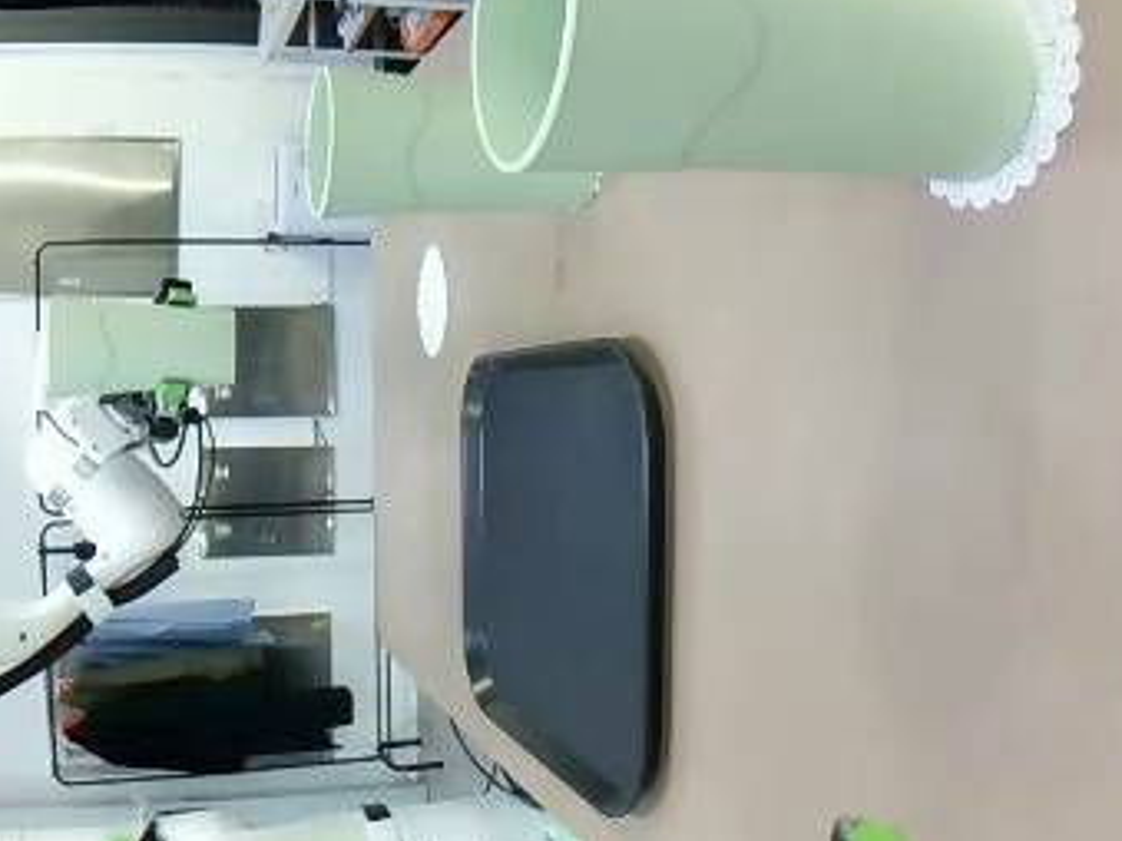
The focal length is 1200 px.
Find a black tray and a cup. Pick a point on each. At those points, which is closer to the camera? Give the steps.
Black tray: at (561, 422), depth ≈ 73.0 cm
Cup: at (656, 28), depth ≈ 27.8 cm
Compare the depths: 27.8 < 73.0
Closer: cup
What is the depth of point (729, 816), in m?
0.547
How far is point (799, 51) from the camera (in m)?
0.296
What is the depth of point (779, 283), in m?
0.487
